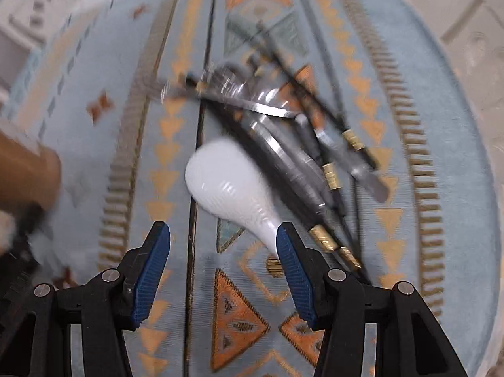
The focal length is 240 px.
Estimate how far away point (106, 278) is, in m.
0.072
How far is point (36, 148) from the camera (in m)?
0.204
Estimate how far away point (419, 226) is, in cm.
15.0
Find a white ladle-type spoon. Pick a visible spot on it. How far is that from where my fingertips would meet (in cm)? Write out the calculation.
Where the fingertips would meet: at (221, 233), depth ≈ 12.9 cm
White ladle-type spoon: at (222, 179), depth ≈ 19.0 cm
Forward = object depth - fingertip depth = 19.0 - 12.9 = 6.1 cm
Right of the fingertips ≈ 0.2 cm
Down from the fingertips ≈ -2.7 cm
Distance = √(forward² + right² + down²) = √(6.1² + 0.2² + (-2.7)²) = 6.7 cm
